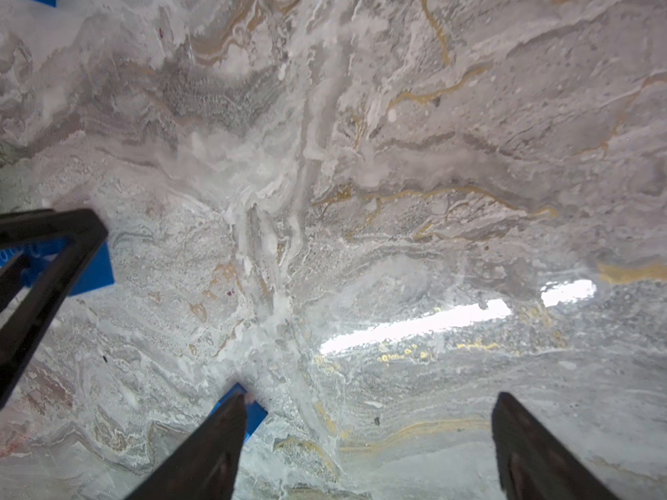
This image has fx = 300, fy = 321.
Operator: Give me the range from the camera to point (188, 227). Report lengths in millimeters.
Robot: Approx. 218 mm
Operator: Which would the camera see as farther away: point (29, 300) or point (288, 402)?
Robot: Point (288, 402)
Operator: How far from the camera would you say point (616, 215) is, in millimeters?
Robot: Approx. 114 mm
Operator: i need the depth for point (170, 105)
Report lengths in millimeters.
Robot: Approx. 197 mm
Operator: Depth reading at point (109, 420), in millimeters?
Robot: Approx. 333 mm
